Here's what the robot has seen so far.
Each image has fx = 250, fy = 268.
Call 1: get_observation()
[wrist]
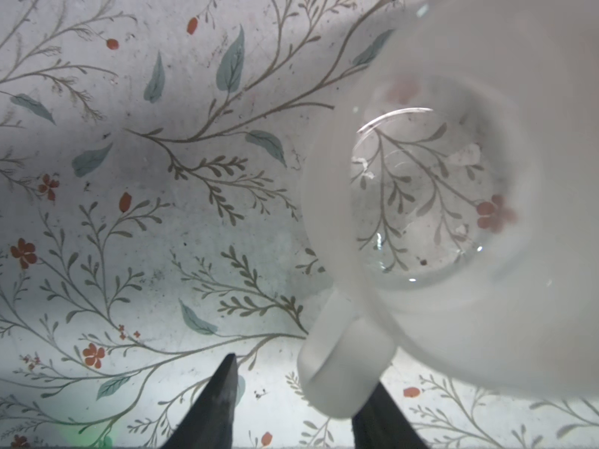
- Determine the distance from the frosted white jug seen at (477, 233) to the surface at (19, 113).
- about 27.3 cm
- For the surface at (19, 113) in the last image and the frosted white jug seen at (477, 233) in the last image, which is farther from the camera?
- the surface at (19, 113) in the last image
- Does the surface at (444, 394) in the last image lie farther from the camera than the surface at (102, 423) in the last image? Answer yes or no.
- no
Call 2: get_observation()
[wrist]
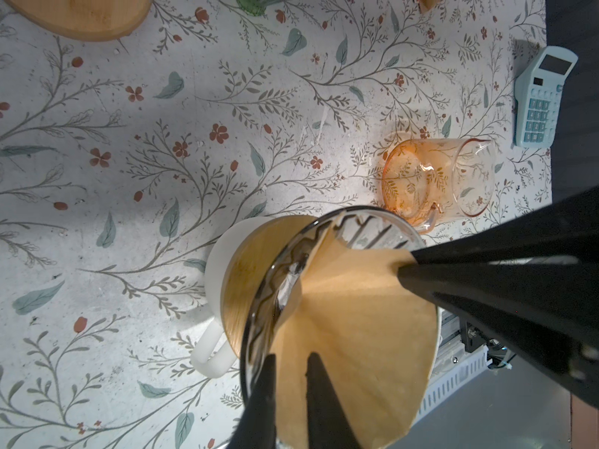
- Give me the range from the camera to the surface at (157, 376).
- about 21.4 cm
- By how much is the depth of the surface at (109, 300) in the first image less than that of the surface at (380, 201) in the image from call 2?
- 16.9 cm
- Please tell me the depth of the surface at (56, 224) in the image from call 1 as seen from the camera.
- about 15.5 cm
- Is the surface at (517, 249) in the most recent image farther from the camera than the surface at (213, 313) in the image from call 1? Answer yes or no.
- no
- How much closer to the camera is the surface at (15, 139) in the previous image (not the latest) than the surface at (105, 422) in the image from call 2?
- 4.3 cm
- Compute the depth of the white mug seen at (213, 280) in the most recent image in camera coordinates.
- about 21.9 cm
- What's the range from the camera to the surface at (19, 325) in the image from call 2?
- about 17.1 cm
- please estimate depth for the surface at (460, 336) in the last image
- about 41.7 cm
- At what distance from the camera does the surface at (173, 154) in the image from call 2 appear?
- about 21.1 cm
